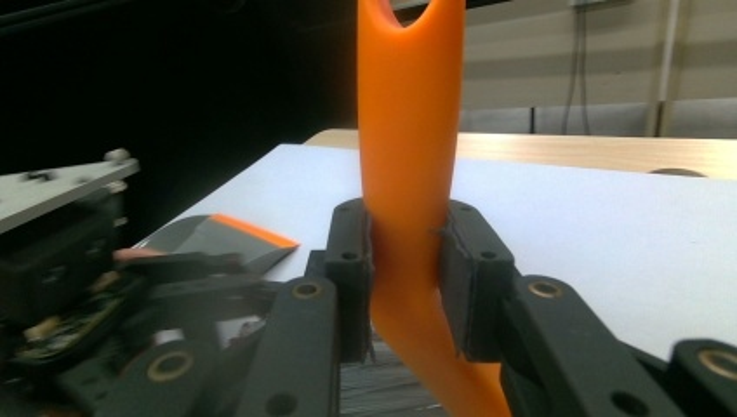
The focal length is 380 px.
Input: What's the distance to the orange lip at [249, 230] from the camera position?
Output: 0.441 meters
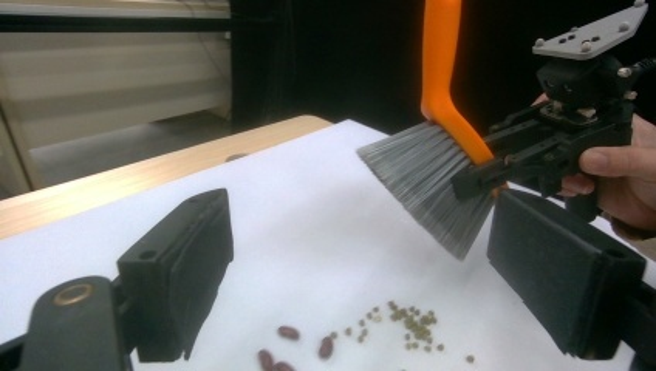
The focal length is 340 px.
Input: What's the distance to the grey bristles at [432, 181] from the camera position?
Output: 0.258 meters
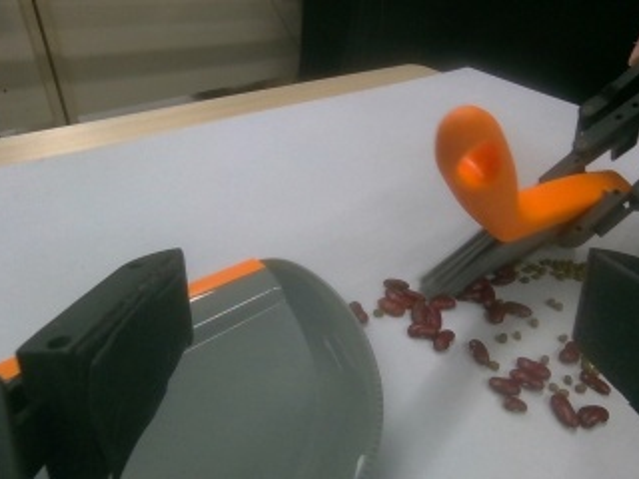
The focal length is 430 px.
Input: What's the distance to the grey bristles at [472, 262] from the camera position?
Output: 0.242 meters
